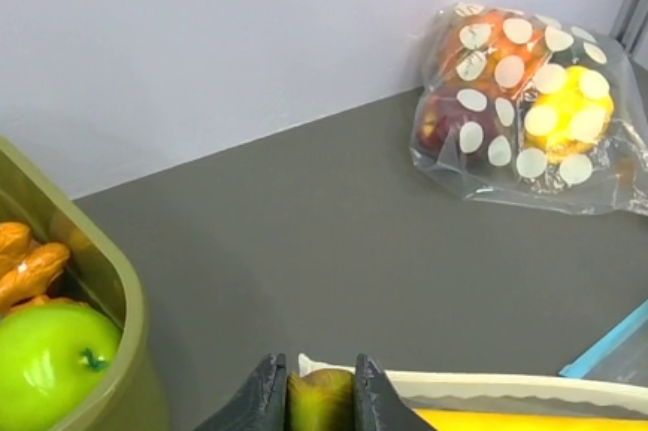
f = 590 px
- Verify: width of the bag at <529, 114> > 0.14 metres?
- yep
- How far would I have to move to get from the green apple at <45, 357> to the bag at <529, 114> in a straight line?
- 0.493 metres
- How far does the bag at <529, 114> lie from the point of view of this shot?
- 0.572 metres
